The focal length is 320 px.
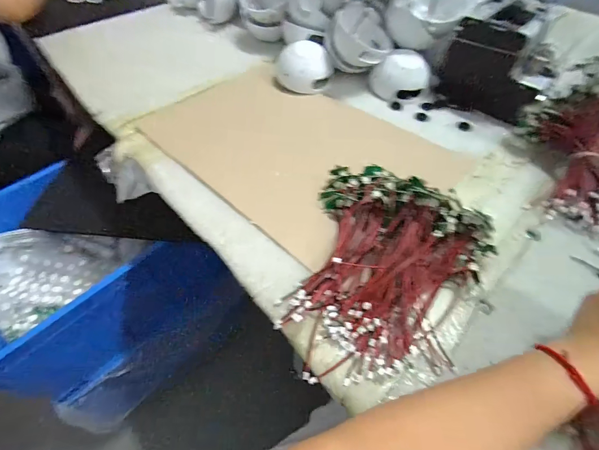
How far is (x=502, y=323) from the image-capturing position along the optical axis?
37.8cm

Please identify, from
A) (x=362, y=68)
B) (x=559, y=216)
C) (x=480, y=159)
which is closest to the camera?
(x=559, y=216)

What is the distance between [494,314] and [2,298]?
94.5cm

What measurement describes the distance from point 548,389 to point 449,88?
0.523 meters

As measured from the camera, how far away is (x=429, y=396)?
0.288 metres

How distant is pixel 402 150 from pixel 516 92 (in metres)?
0.221

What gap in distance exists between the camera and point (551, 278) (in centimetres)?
41.8

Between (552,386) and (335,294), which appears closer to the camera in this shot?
(552,386)

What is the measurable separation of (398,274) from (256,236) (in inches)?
7.58

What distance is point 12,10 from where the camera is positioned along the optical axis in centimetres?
69.6

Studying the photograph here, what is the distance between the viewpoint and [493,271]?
15.61 inches

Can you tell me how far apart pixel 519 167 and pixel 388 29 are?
0.338 m

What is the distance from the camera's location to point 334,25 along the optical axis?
58.8 cm

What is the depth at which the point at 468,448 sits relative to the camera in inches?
10.36

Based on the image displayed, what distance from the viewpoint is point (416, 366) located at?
0.336 m

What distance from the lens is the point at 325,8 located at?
599mm

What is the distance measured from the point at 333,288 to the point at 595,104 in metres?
0.455

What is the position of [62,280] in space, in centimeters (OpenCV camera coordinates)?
(-57.2, 13.3, 77.2)

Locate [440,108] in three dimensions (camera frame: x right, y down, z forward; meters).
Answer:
(0.264, -0.217, 0.599)

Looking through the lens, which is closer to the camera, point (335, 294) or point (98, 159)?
point (335, 294)

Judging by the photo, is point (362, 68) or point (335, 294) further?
point (362, 68)

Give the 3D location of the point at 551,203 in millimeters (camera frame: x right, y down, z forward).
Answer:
(352, -30, 447)

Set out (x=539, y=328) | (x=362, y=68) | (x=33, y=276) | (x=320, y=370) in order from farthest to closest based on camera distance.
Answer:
(x=33, y=276)
(x=362, y=68)
(x=539, y=328)
(x=320, y=370)
